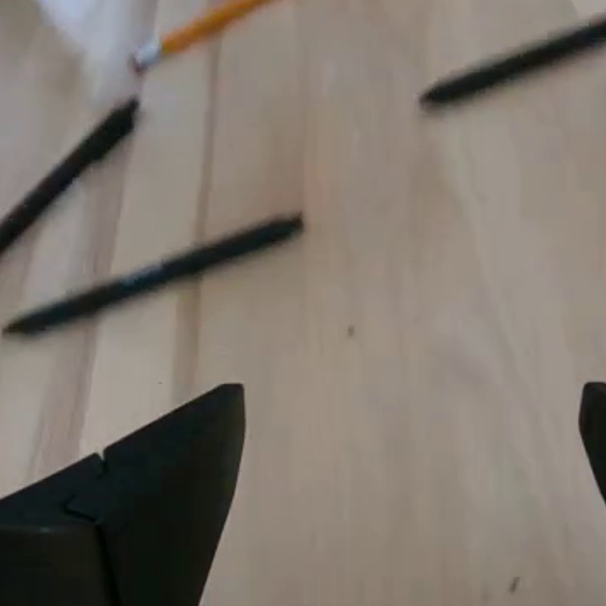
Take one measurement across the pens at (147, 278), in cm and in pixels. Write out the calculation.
Physical span: about 14.0 cm
Endpoints: (8, 332), (302, 220)
Span in the image = sqrt((302 - 8)^2 + (332 - 220)^2) = 315 px
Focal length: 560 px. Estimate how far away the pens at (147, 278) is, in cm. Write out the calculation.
Distance = focal length * physical span / span in the image = 560 * 14.0 / 315 = 24.9 cm
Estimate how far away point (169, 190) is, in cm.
27.2
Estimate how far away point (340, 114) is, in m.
0.270
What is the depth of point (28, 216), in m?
0.281
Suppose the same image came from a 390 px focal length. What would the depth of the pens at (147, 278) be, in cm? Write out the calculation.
Distance = focal length * physical span / span in the image = 390 * 14.0 / 315 = 17.3 cm
